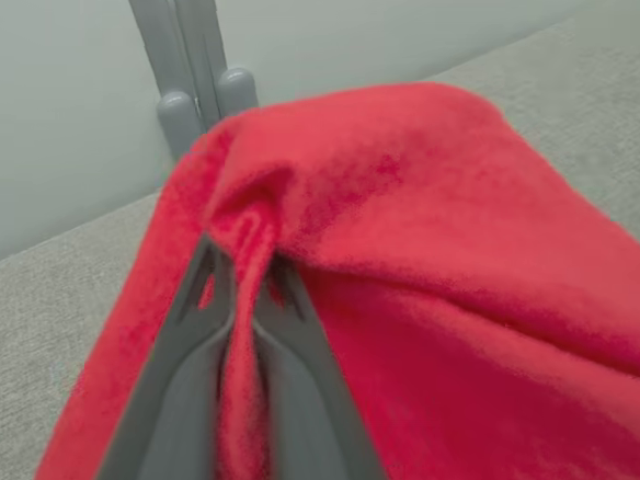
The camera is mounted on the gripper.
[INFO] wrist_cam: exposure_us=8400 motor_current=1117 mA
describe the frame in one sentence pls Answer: A grey two-fingered gripper is pinching a piece of soft red fabric above a speckled grey surface, with a pale wall and a grey upright fitting behind.
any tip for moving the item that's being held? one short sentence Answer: Keep the pinch on the red fabric and lift slowly so the loose part doesn't snag or slip out.
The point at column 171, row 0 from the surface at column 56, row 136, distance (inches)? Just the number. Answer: 6.7
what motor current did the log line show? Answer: 1117 mA
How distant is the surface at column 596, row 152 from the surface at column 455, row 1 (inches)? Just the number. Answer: 15.1
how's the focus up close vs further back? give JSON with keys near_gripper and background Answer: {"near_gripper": "blurry", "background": "mostly sharp"}
